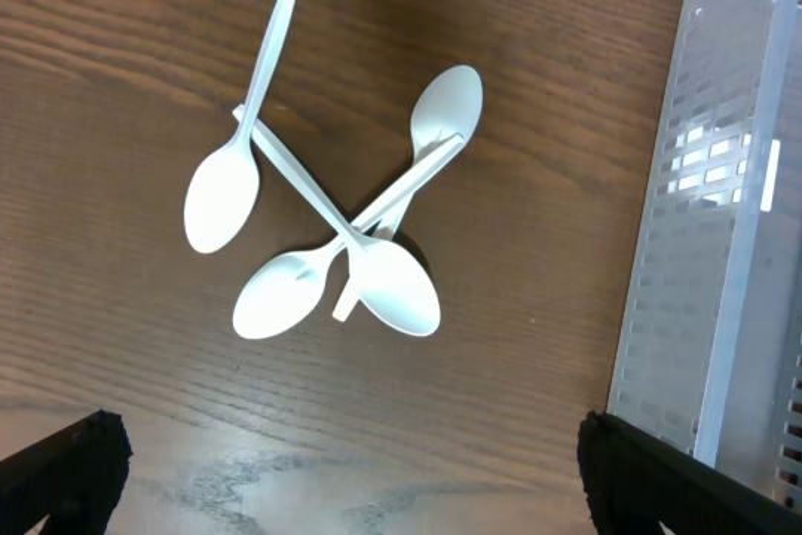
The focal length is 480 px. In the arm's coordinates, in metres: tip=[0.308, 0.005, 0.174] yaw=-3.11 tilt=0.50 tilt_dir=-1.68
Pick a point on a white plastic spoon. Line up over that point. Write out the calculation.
White plastic spoon: pixel (282, 290)
Where the gripper would land: (319, 339)
Error right in the picture ~ -0.021 m
Error up in the picture ~ 0.028 m
Picture right, in the arm's axes = (cos(yaw), sin(yaw)) = (cos(-3.11), sin(-3.11)) = (-1.000, -0.032)
Picture up, in the arm's axes = (-sin(yaw), cos(yaw)) = (0.032, -1.000)
Move = error right * picture right + error up * picture up = -0.021 * (-1.000, -0.032) + 0.028 * (0.032, -1.000) = (0.022, -0.027) m
Goal = tip + move = (0.308, 0.005) + (0.022, -0.027) = (0.330, -0.022) m
Length of the move = sqrt(0.022**2 + (-0.027)**2) = 0.035 m
Lined up before the move (within 0.02 m)? 0.035 >= 0.02, so no
